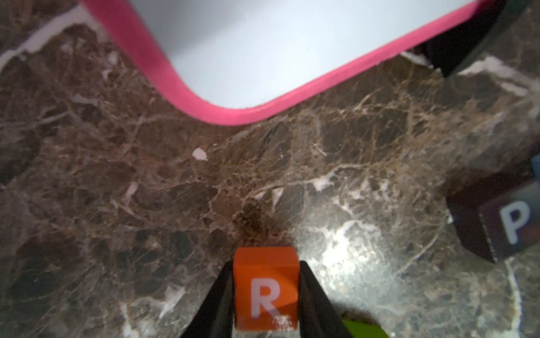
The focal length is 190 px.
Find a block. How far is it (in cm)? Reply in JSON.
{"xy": [267, 268], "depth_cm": 8.2}
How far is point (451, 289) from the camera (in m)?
0.11
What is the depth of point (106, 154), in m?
0.09
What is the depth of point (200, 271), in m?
0.10
